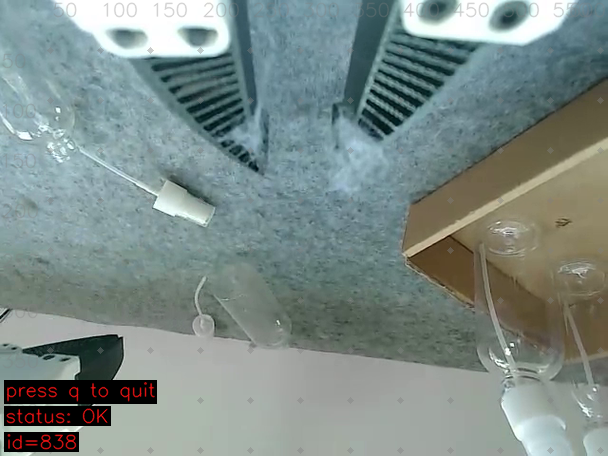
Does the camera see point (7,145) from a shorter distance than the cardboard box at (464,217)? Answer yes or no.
no
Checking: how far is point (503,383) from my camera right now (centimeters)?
21.4 cm
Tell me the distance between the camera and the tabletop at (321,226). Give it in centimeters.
30.5 cm
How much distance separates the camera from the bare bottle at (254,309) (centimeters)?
40.6 cm
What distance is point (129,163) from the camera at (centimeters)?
29.7 cm
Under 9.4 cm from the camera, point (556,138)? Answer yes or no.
no
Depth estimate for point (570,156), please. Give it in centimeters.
18.0 cm
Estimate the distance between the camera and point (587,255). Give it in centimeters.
27.2 cm
